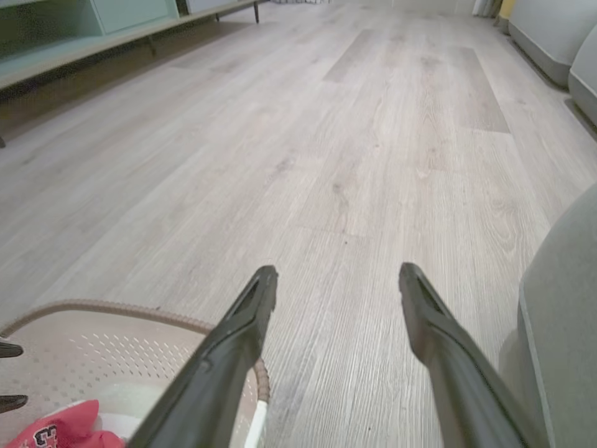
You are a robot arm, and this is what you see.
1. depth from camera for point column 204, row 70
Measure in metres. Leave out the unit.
1.55
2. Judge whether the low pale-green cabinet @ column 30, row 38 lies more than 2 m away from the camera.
Nope.
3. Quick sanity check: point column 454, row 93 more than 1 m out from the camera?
Yep.
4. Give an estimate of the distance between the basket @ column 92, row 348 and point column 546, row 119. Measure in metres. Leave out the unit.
1.43
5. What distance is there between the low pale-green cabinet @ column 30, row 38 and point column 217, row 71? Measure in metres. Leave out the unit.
0.71
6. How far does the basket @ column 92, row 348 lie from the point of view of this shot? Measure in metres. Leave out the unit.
0.40
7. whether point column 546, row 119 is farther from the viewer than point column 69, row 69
Nope.
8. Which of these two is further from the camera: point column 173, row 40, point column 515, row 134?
point column 173, row 40
